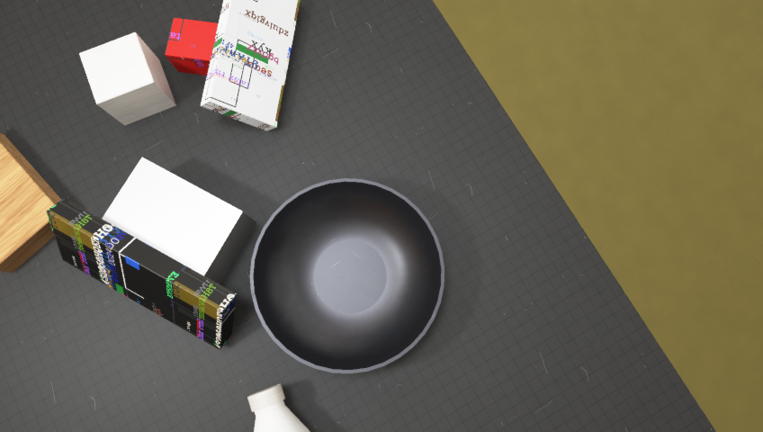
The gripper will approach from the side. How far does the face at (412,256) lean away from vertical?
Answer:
About 51°
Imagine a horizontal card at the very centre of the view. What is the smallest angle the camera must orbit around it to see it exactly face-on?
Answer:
About 11°
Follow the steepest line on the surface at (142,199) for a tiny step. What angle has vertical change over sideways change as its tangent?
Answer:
About 0°
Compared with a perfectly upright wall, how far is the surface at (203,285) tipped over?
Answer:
About 57°
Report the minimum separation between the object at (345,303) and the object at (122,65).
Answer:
About 16.7 cm
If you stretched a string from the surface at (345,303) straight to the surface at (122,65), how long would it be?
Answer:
About 30.7 cm
